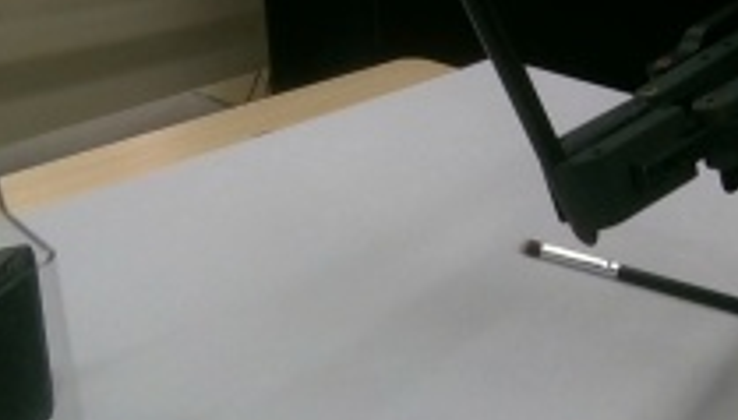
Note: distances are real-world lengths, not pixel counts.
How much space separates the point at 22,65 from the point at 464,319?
1.432 meters

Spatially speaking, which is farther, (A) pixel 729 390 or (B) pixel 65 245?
(B) pixel 65 245

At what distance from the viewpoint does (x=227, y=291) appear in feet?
1.224

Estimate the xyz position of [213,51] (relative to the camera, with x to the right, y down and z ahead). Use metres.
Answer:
(-0.388, -0.394, 1.891)

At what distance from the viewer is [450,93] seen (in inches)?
25.01

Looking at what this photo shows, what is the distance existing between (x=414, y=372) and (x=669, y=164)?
0.149 meters

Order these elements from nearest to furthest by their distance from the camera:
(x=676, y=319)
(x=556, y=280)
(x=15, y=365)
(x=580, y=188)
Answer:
(x=15, y=365)
(x=580, y=188)
(x=676, y=319)
(x=556, y=280)

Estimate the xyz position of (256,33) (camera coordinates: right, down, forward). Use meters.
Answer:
(-0.295, -0.456, 1.977)

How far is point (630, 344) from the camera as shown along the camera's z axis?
349mm

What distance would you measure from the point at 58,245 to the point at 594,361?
277 mm

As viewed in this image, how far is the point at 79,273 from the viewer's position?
379 mm

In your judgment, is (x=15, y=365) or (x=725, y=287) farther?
(x=725, y=287)

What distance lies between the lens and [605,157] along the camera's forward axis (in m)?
0.216

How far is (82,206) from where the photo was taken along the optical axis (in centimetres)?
44.2

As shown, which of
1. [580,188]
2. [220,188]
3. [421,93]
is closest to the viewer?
[580,188]

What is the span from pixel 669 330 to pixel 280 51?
4.178ft

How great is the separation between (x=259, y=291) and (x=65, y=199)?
7.51 inches

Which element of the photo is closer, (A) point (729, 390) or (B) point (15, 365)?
(B) point (15, 365)

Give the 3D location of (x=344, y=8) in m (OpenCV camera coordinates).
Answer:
(-0.053, -0.412, 1.576)

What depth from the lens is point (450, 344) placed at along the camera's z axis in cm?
34.3

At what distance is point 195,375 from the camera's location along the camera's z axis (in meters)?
0.316

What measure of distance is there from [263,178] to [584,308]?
0.711 feet

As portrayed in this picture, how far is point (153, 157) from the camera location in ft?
1.825
